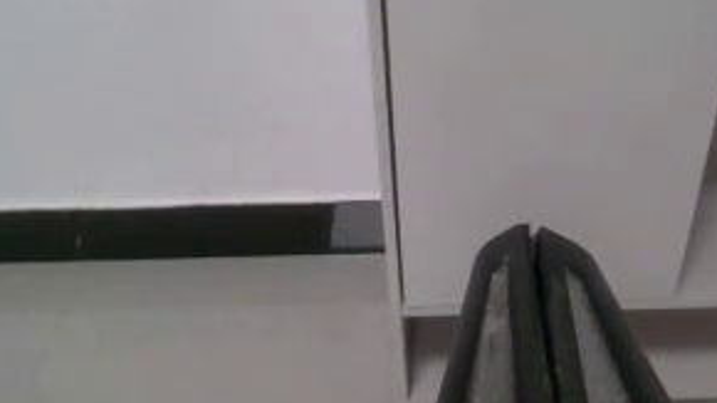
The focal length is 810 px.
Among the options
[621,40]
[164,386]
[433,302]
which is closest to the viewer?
[621,40]

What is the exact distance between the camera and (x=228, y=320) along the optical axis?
893 millimetres

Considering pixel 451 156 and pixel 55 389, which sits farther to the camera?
pixel 55 389

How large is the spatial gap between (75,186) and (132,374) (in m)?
0.231

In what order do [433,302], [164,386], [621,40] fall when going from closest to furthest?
1. [621,40]
2. [433,302]
3. [164,386]

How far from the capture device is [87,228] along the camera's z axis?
3.149 feet

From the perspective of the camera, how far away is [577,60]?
0.565 metres

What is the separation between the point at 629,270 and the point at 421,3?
29.1 cm

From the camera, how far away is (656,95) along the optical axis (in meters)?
0.575

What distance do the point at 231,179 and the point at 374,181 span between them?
6.27 inches

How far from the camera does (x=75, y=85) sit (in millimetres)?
882

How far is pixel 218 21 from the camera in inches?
32.98

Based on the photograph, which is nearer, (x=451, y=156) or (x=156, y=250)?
(x=451, y=156)

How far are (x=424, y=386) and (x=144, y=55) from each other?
0.434m

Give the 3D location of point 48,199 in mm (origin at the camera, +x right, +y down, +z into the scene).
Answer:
(-343, 1, 952)

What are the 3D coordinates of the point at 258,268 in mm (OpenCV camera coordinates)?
(-116, 80, 957)

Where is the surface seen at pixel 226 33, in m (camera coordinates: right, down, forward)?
(-0.129, -0.164, 0.845)

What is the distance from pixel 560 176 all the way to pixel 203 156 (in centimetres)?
44.1

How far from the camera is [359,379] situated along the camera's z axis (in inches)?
32.21

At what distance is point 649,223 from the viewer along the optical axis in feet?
2.101

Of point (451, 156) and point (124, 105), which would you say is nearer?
point (451, 156)

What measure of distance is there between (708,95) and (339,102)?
412mm

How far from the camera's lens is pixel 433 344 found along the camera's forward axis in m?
0.805
